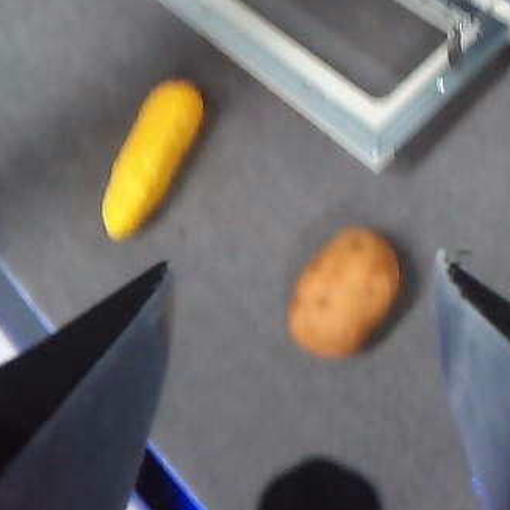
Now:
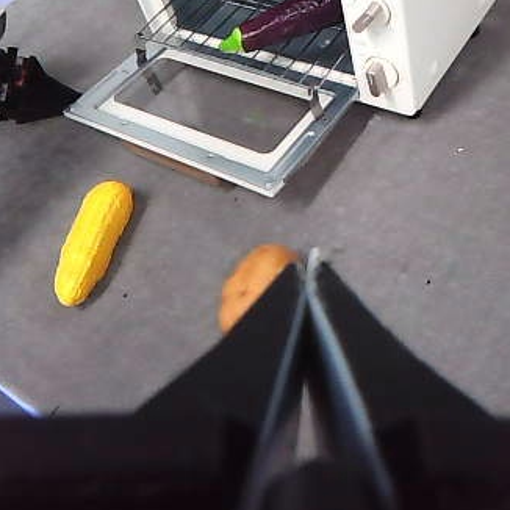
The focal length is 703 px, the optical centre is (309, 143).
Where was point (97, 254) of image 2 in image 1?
[154, 180]
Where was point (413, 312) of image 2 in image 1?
out of view
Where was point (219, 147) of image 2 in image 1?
[319, 75]
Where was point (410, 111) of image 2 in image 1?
out of view
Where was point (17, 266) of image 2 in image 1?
[63, 161]
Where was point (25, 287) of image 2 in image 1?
[70, 190]
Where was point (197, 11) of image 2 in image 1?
out of view
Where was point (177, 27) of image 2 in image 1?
out of view
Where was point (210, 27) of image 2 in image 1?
out of view
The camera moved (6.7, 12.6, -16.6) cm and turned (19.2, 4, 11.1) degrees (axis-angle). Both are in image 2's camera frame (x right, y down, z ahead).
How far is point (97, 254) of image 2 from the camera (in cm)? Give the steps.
In image 1: (154, 180)
Lens distortion: small
Corrected for the turn = (154, 180) rotated by (-19.2, -4, -11.1) degrees = (121, 471)
Parallax in y = 471 − 254 = 217 px
Pixels from centre = 471 − 143 = 328 px
Depth = (focal length × move down − pixels from centre × move ahead) ÷ parallax = (703 × 12.6 − 328 × (-16.6)) ÷ 217 = (8857.8 − (-5444.8)) ÷ 217 = 14302.6 ÷ 217 = 65.9 cm
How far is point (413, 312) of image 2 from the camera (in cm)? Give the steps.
In image 1: out of view, so can't triangulate
Depth ≈ 59.1 cm
